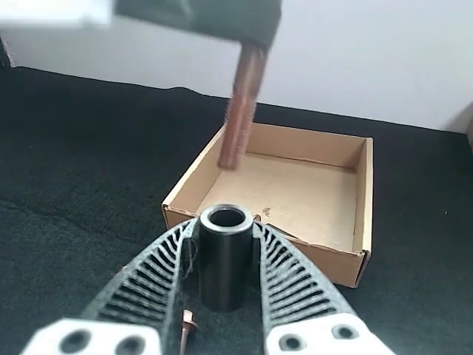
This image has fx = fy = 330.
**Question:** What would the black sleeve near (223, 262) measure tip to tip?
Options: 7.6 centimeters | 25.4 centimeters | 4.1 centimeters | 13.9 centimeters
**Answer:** 4.1 centimeters

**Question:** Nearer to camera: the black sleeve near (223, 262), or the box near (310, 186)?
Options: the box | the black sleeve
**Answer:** the black sleeve

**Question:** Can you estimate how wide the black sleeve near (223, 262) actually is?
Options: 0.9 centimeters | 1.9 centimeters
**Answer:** 1.9 centimeters

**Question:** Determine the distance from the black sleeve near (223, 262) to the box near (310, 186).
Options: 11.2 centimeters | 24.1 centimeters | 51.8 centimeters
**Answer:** 24.1 centimeters

